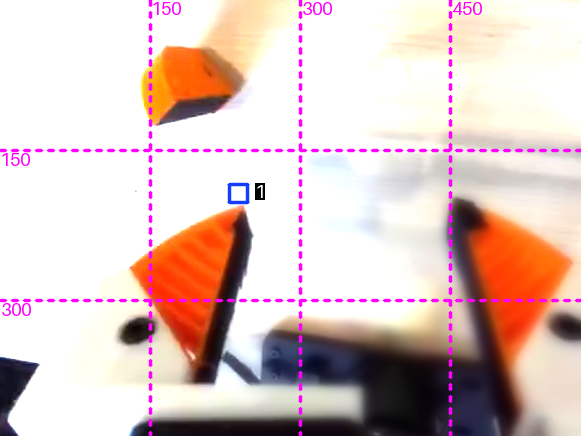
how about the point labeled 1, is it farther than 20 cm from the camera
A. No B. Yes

B

